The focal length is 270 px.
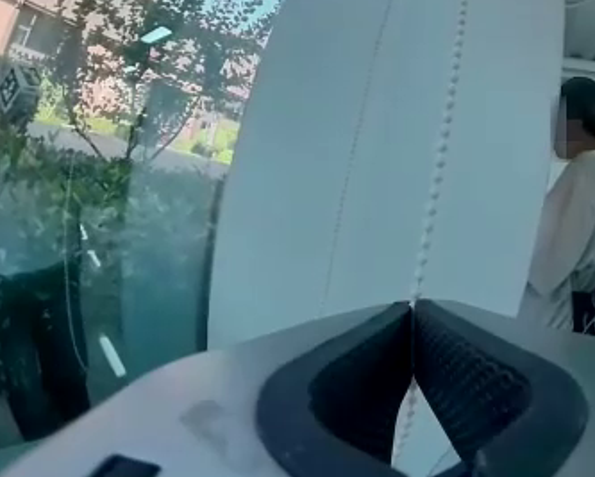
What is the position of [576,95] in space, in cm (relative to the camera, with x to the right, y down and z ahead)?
(67.2, -33.4, 36.0)

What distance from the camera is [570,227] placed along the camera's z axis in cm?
36.8

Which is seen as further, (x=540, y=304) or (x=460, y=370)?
(x=540, y=304)

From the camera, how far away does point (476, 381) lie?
0.066 metres

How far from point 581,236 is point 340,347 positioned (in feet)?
2.020

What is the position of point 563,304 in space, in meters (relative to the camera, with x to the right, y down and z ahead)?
(0.566, 0.195, 0.422)

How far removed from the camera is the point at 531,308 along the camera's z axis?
0.466 metres

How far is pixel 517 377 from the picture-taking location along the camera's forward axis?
0.160 feet

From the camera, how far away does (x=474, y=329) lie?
7.0cm

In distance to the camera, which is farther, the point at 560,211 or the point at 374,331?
the point at 560,211

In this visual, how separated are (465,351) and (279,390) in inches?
2.05

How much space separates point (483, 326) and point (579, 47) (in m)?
2.927

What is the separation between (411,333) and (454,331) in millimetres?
26

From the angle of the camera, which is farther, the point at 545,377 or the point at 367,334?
the point at 367,334

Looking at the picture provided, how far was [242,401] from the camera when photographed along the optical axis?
0.206 ft

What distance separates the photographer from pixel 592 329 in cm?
36.3

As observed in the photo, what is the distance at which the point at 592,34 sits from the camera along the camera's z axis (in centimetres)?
83.3

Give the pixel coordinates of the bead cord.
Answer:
[444, 125]
